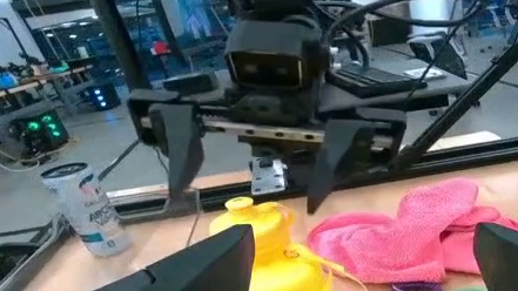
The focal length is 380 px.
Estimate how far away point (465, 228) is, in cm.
42.9
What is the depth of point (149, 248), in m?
0.546
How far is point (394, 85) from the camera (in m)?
0.930
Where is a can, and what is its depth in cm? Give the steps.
Pixel: (91, 209)
Edges: (62, 165), (117, 253)
Span in the image = √((117 − 62)² + (253 − 165)²) = 104 px
Actual span ≈ 13.7 cm
Depth = focal length × actual span / span in the image = 380 × 13.7 / 104 = 50.1 cm
